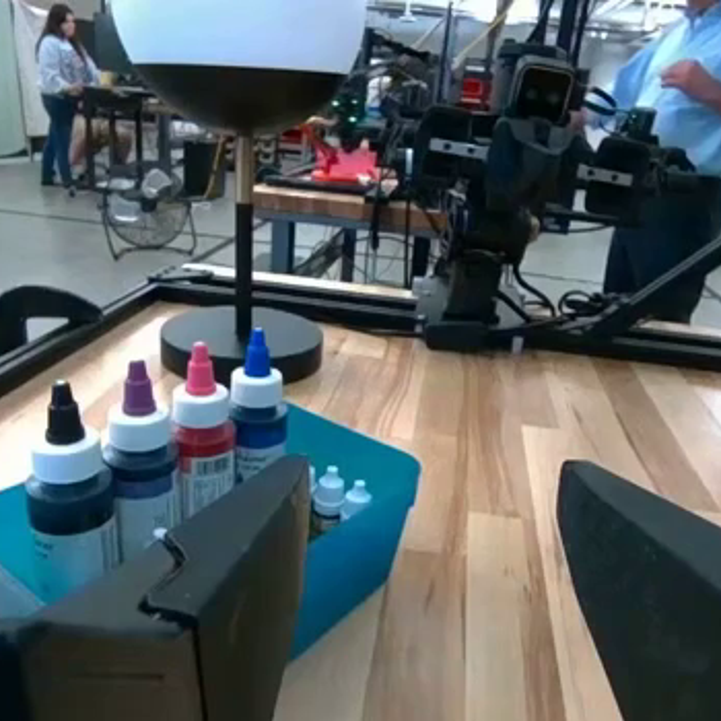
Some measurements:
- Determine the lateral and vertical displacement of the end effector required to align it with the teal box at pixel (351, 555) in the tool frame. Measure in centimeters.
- 2.7 cm left, then 13.0 cm down
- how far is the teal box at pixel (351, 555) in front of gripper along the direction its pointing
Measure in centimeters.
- 16.9 cm
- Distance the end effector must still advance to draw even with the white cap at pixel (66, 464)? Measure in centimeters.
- 14.7 cm
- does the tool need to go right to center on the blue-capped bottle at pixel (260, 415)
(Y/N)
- N
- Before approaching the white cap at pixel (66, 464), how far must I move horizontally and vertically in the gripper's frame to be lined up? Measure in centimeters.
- 14.1 cm left, then 7.1 cm down
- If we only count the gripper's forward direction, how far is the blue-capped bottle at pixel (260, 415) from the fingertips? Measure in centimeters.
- 23.3 cm
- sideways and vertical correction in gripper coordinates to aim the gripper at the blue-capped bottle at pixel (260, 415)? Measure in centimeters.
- 7.8 cm left, then 8.6 cm down
